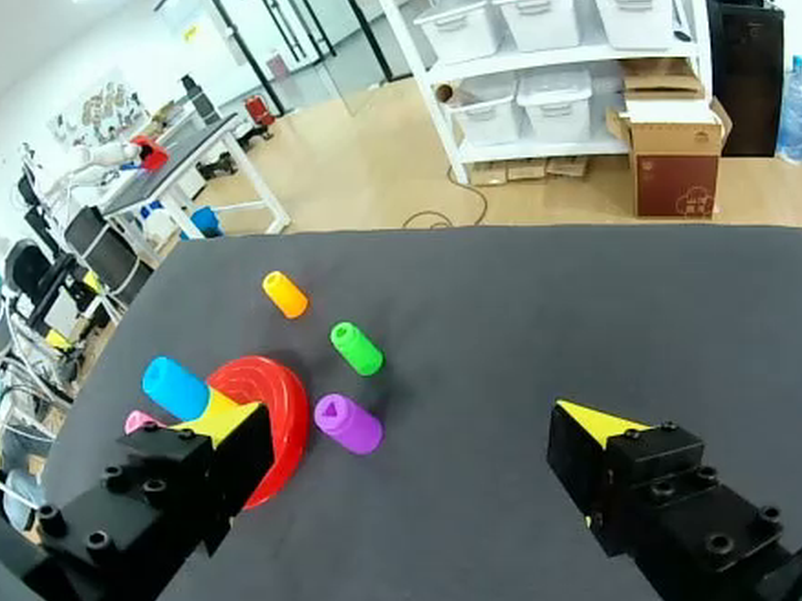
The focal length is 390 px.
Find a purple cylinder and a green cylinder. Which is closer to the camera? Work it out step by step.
Purple cylinder: at (341, 418), depth ≈ 27.0 cm
Green cylinder: at (354, 345), depth ≈ 33.5 cm
Depths: 27.0 < 33.5
Closer: purple cylinder
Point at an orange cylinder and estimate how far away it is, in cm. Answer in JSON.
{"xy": [281, 290], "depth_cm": 42.9}
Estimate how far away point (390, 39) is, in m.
3.465
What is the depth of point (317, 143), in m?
3.068
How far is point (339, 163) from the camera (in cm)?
258.2
